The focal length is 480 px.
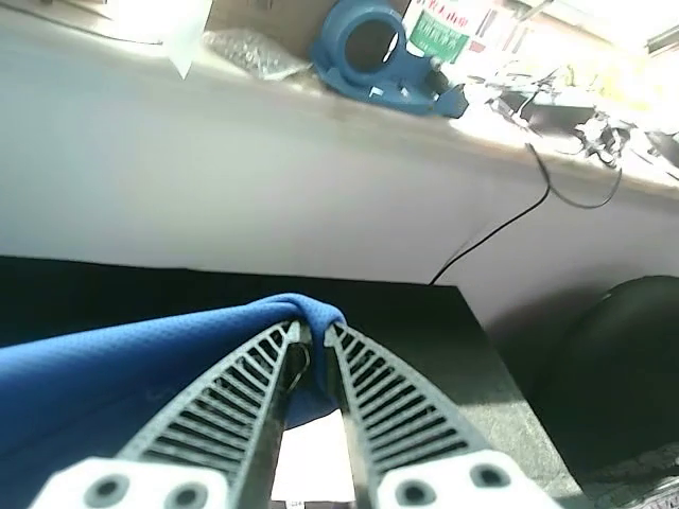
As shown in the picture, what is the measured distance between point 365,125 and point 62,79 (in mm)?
270

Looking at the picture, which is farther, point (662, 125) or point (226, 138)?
point (662, 125)

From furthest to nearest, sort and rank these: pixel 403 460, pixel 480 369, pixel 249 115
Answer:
1. pixel 480 369
2. pixel 249 115
3. pixel 403 460

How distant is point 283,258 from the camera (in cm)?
60.9

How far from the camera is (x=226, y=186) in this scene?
507 mm

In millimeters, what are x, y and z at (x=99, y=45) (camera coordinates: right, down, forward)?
(-183, -158, 376)

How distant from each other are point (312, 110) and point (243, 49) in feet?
0.27

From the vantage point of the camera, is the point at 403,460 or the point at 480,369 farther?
the point at 480,369

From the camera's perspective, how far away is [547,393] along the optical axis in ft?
2.67

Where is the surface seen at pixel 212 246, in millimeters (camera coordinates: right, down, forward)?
(-144, -2, 569)

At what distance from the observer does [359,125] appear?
19.17 inches

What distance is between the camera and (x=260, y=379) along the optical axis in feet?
0.35

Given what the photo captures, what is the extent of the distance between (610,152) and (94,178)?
2.087 ft

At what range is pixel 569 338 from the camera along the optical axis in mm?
838

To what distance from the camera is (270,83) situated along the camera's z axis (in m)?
0.43

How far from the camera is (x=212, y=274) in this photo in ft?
1.98

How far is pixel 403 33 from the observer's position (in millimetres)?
470

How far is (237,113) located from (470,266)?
0.42 meters

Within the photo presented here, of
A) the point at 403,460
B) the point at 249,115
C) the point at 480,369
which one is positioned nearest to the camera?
the point at 403,460

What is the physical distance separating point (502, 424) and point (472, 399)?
0.139ft

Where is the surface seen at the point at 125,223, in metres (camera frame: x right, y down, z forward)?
(-0.223, -0.026, 0.515)

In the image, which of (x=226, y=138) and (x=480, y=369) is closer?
(x=226, y=138)

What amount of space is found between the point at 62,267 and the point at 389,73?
1.353ft
